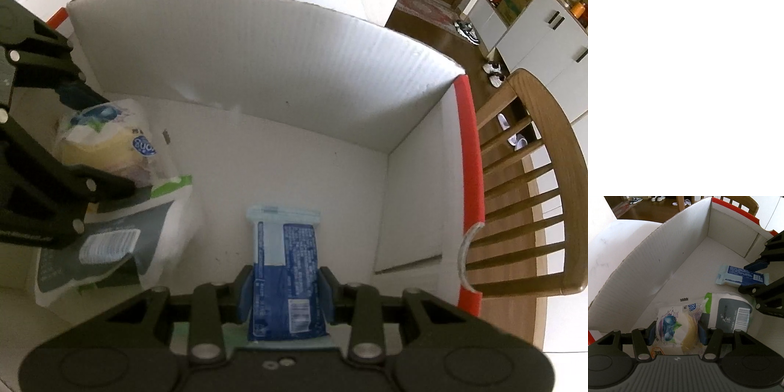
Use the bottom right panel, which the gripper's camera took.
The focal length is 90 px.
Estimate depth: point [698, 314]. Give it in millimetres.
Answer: 127 mm
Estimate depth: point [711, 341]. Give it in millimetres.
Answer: 70 mm
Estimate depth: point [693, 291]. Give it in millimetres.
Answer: 170 mm
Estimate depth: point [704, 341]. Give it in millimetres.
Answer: 88 mm
